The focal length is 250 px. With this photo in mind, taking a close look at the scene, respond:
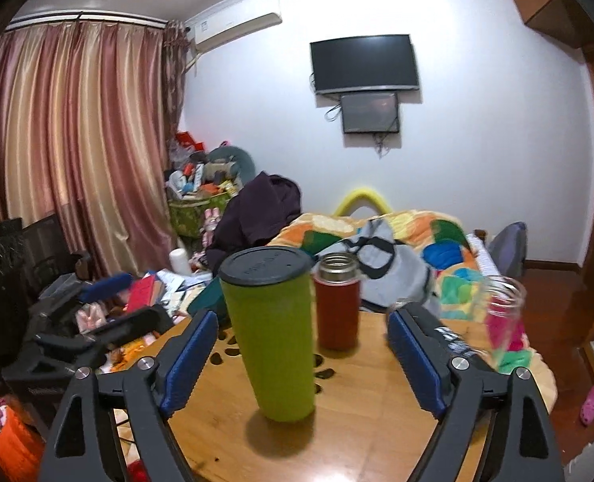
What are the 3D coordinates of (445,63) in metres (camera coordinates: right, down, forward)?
(1.069, -1.308, 1.196)

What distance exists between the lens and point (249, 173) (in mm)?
1973

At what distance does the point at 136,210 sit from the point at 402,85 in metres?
2.212

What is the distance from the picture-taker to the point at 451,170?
147.1cm

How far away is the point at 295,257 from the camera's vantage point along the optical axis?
182mm

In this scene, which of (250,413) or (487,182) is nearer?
(250,413)

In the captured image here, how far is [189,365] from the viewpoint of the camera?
0.262 ft

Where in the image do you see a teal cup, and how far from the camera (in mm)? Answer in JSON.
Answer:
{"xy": [208, 299], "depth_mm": 379}

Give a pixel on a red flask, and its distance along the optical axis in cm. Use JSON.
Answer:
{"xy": [338, 303], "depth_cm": 30.7}

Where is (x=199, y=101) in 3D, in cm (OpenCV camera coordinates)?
(-95.0, -136.1, 197.9)

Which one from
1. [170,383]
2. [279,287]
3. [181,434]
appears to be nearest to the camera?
[170,383]

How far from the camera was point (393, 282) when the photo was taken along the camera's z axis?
54.9cm

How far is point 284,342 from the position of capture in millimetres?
170

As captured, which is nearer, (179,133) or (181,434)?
(181,434)

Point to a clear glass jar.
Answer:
(504,315)

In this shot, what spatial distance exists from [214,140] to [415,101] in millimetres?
1734

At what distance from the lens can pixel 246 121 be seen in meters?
1.895

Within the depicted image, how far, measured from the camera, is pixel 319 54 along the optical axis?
1.460 m

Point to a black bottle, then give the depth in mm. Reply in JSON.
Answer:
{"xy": [442, 331], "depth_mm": 244}

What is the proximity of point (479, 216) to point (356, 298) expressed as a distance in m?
1.778

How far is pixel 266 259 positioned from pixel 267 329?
0.170 feet
